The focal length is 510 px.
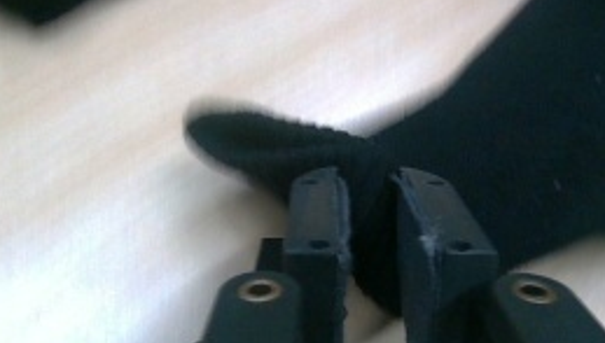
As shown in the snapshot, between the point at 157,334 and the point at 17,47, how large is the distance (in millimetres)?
119

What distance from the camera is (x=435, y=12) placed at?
0.202 m

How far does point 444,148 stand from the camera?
15.6 cm

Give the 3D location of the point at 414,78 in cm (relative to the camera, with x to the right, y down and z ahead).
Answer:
(4.0, -3.3, 18.0)

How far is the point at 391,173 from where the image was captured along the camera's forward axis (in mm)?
105

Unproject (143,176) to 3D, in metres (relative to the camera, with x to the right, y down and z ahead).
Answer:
(-0.047, 0.002, 0.152)

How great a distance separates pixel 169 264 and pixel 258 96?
0.065 m

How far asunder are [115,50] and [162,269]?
3.46 inches

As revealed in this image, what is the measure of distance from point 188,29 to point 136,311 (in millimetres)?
107

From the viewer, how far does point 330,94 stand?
17.4cm

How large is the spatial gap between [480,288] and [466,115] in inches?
4.09

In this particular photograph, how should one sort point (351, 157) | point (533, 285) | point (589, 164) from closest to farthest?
point (533, 285) → point (351, 157) → point (589, 164)

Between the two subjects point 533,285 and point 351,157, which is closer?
point 533,285

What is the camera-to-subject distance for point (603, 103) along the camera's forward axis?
0.172 metres

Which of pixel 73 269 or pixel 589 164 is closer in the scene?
pixel 73 269

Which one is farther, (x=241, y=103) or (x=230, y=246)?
(x=241, y=103)

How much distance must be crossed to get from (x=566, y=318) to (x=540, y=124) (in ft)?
0.381

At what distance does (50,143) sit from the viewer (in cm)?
15.8

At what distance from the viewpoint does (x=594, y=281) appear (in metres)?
0.133

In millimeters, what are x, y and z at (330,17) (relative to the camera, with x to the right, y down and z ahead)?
(11, -59, 198)

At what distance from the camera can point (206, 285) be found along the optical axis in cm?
13.3

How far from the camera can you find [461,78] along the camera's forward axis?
0.179m

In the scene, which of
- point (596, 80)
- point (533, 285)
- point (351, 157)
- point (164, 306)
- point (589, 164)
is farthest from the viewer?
point (596, 80)
